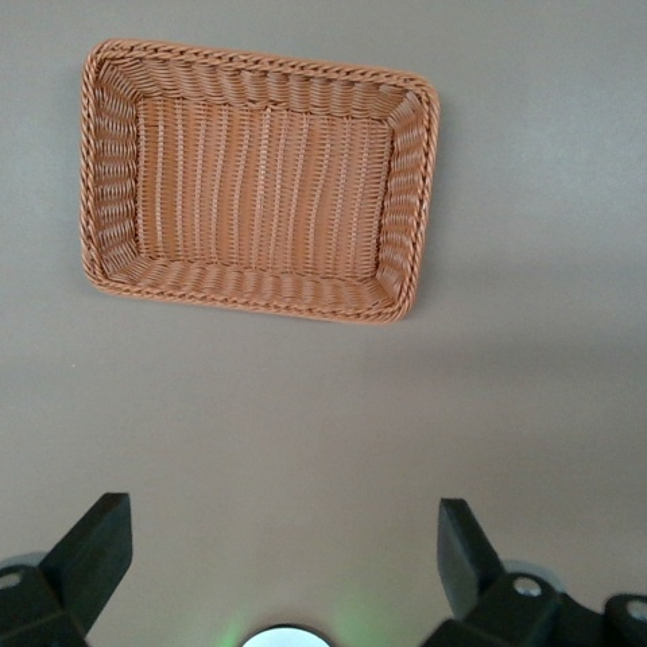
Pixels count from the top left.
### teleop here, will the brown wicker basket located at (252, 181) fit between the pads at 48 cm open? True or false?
true

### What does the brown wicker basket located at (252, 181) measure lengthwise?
It's 34.4 cm long.

